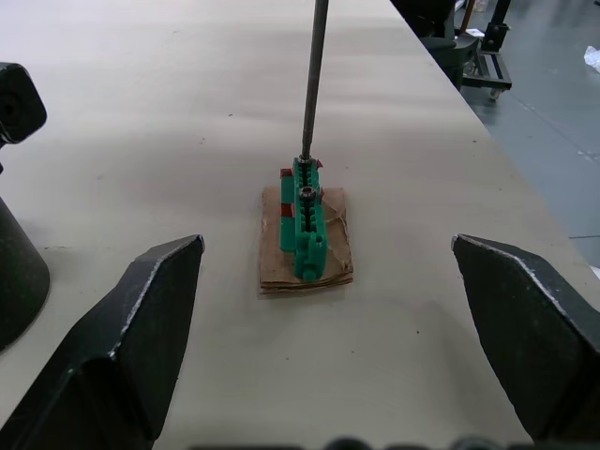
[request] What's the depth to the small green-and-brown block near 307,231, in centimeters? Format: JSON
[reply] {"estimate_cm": 10.5}
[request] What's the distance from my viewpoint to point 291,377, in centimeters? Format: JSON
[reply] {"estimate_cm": 8.9}
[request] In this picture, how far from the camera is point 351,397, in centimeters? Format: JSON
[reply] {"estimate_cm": 8.5}
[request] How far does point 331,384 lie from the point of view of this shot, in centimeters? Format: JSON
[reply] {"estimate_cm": 8.7}
